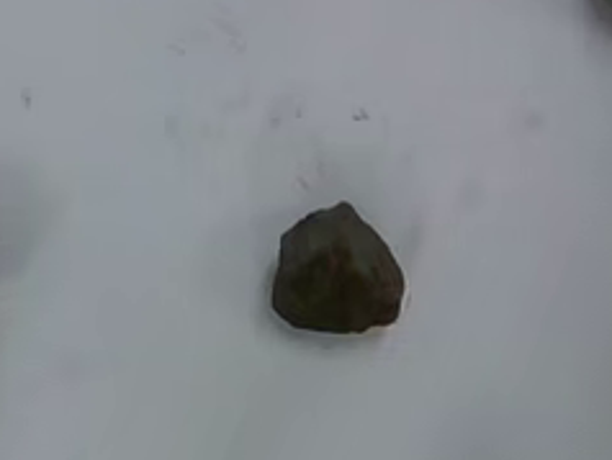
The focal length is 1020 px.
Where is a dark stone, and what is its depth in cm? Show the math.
Location: (338, 283)
Endpoints: (339, 204), (339, 332)
Size in pixels = 332 - 204 = 128 px
Actual size ≈ 2.5 cm
Depth = focal length × actual size / size in pixels = 1020 × 2.5 / 128 = 19.9 cm
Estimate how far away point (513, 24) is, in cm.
21.3
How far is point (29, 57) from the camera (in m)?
0.200
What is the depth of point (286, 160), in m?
0.208
